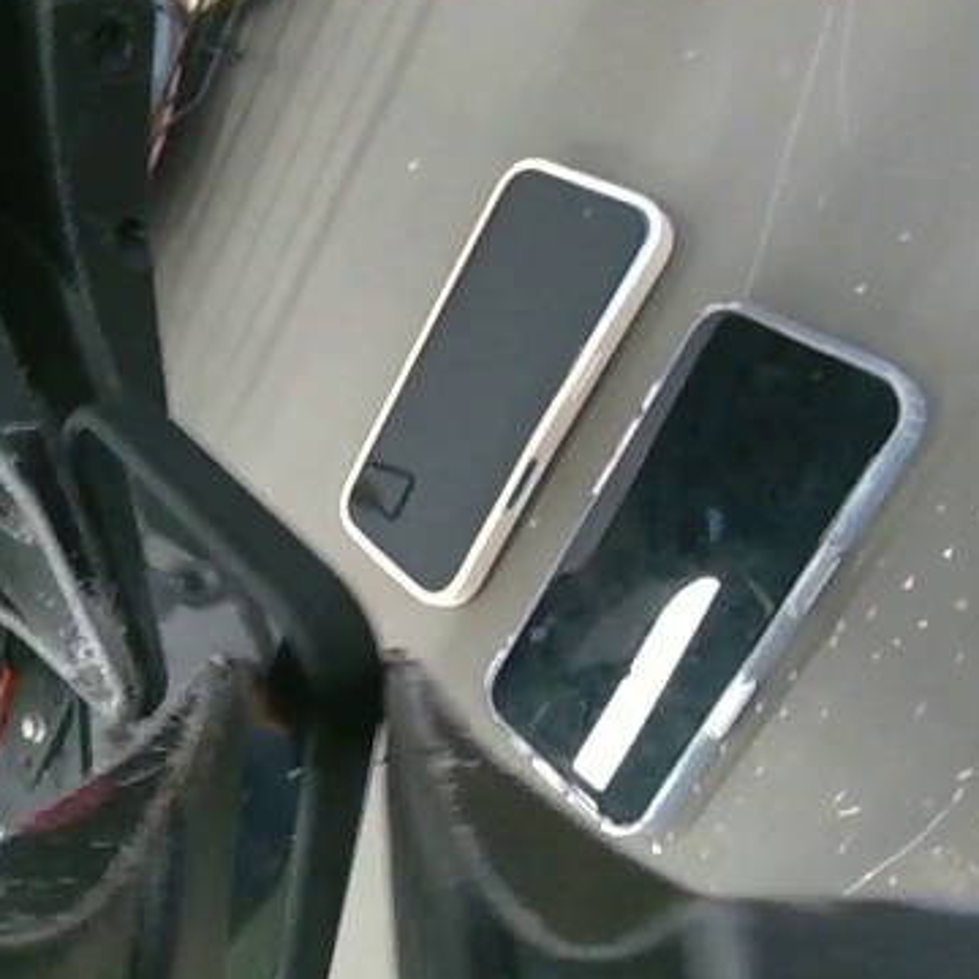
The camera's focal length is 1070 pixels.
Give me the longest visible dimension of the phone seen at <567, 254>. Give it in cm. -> I'd put the phone seen at <567, 254> at 15.3 centimeters.
